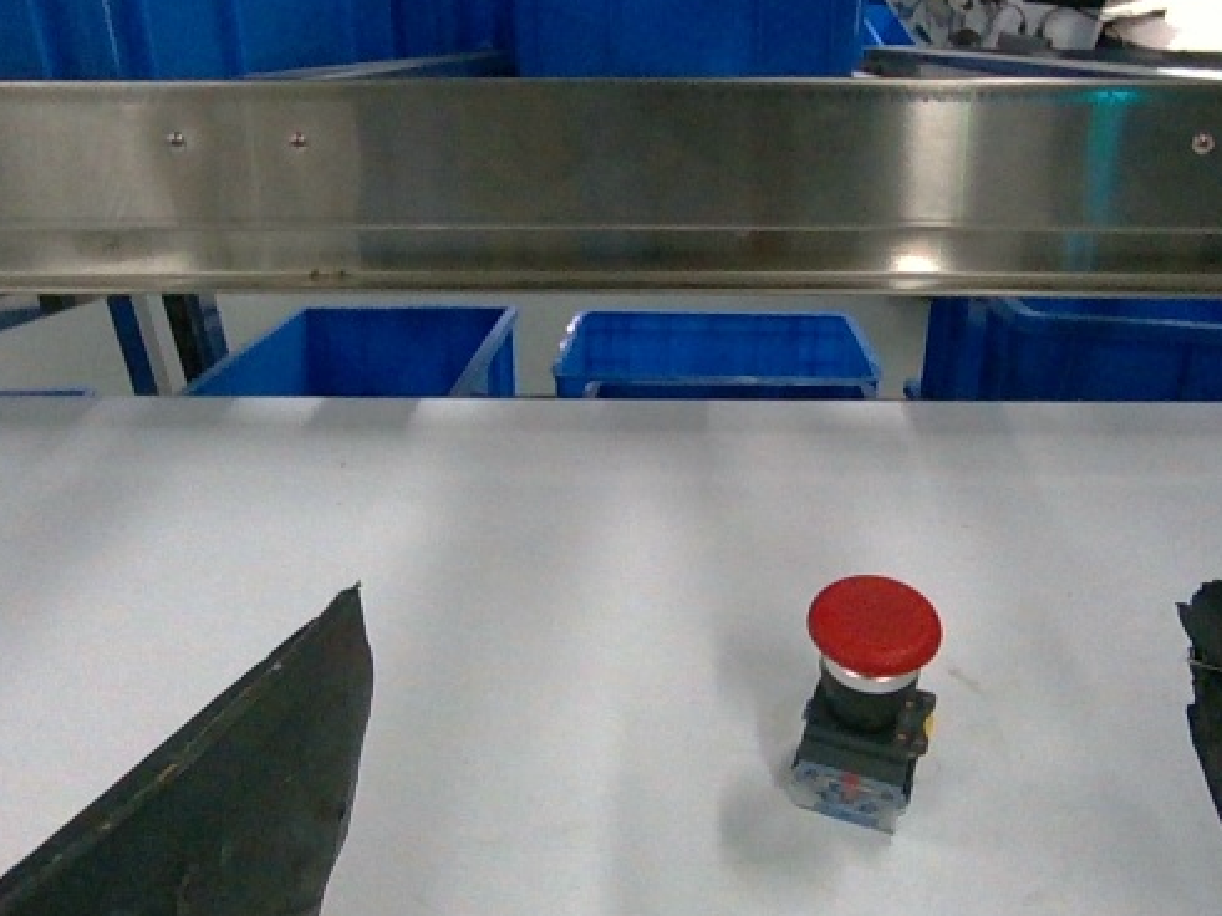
(1) would the red button at (x=872, y=623) be more than 0.018 m across
(Y/N)
Solution: Y
(2) which is deeper the steel shelf rail at (x=591, y=180) or the big blue container at (x=994, y=349)
Solution: the big blue container
(3) Tell me the distance from the camera to the red button at (x=872, y=623). Measure in metres.
Solution: 0.286 m
